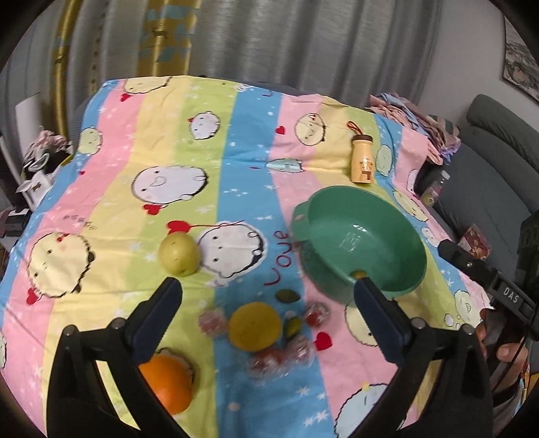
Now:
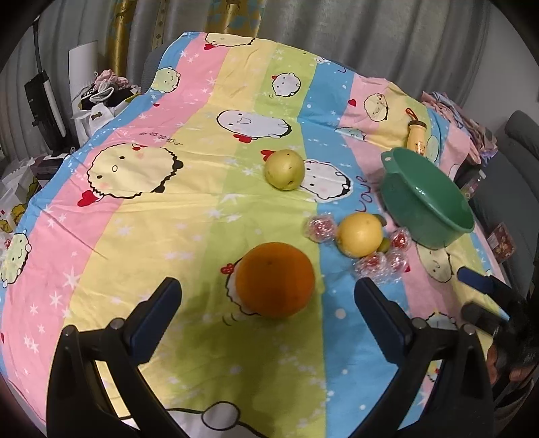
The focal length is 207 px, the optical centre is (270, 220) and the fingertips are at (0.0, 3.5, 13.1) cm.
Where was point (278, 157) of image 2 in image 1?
[165, 247]
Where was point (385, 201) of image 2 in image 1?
[305, 264]
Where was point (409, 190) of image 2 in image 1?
[322, 260]
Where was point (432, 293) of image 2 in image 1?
[362, 365]
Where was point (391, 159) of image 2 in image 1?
[303, 218]
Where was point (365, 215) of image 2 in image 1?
[259, 305]
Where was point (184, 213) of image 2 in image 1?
[97, 314]
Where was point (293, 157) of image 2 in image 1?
[180, 244]
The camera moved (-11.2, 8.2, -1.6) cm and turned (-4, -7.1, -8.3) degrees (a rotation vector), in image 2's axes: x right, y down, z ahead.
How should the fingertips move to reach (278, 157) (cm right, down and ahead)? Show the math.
Match in image 1: (165, 247)
Lens distortion: too large to triangulate
Depth: about 26.0 cm
Right of the camera: about 1.1 cm
Down from the camera: about -8.2 cm
Offset = (right, down, depth) - fingertips = (1.1, -8.2, 26.0) - (0.0, 3.5, 13.1) = (1.1, -11.7, 12.9) cm
Would the fingertips close on that exact spot? no
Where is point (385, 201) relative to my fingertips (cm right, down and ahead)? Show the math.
Match in image 1: (305, 264)
Lens distortion: too large to triangulate
Depth: about 29.7 cm
Right of the camera: about 18.7 cm
Down from the camera: about -3.1 cm
Offset = (right, down, depth) - fingertips = (18.7, -3.1, 29.7) - (0.0, 3.5, 13.1) = (18.7, -6.6, 16.6) cm
Would the fingertips close on that exact spot? no
